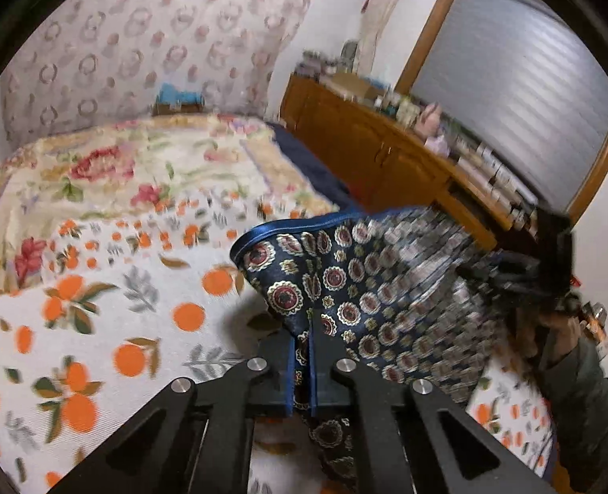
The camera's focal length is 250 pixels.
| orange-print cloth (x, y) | [109, 316] |
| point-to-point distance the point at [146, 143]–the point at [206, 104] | 0.991 m. |
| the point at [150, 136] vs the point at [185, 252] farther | The point at [150, 136]. |
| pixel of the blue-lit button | No blue-lit button in view. |
